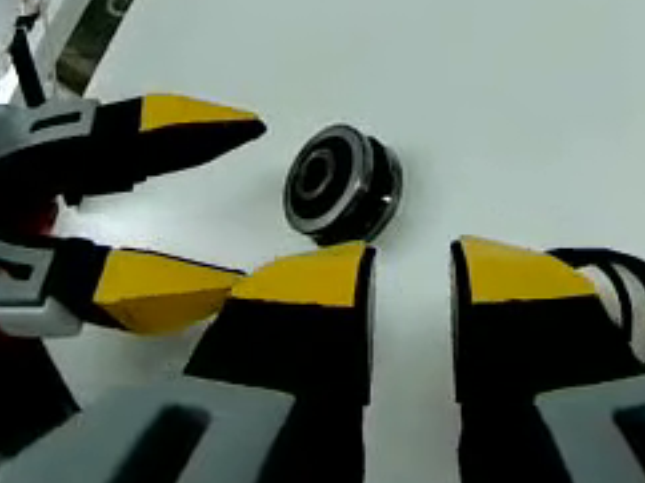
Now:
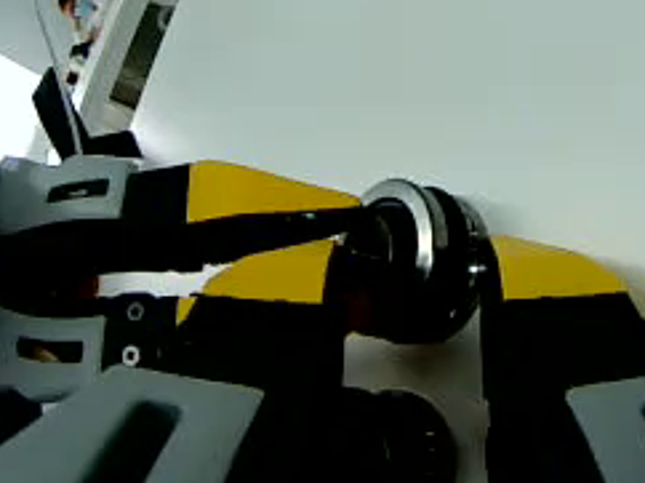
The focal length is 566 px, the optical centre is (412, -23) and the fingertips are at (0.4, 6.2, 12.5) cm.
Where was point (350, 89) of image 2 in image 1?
[306, 70]
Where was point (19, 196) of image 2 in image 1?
[6, 131]
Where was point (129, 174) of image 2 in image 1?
[96, 108]
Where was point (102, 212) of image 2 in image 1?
[73, 132]
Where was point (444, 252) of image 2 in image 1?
[366, 190]
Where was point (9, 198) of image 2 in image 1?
out of view
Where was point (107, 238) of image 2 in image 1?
[72, 160]
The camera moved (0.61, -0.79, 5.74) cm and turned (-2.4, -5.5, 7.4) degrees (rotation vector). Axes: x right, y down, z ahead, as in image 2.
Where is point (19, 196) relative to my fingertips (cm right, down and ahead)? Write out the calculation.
Same point in image 1: (6, 131)
Lens distortion: too large to triangulate
Depth ≈ 13.6 cm
Right of the camera ≈ -12.3 cm
Down from the camera ≈ 6.8 cm
From the fingertips = (right, down, depth) - fingertips = (-12.3, 6.8, 13.6) - (0.4, 6.2, 12.5) = (-12.7, 0.6, 1.1) cm
Would closing now pinch that exact spot? no
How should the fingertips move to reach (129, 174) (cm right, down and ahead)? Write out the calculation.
Same point in image 1: (96, 108)
Lens distortion: too large to triangulate
Depth ≈ 14.3 cm
Right of the camera ≈ -8.3 cm
Down from the camera ≈ 5.8 cm
From the fingertips = (right, down, depth) - fingertips = (-8.3, 5.8, 14.3) - (0.4, 6.2, 12.5) = (-8.7, -0.4, 1.8) cm
Would closing now pinch that exact spot? no
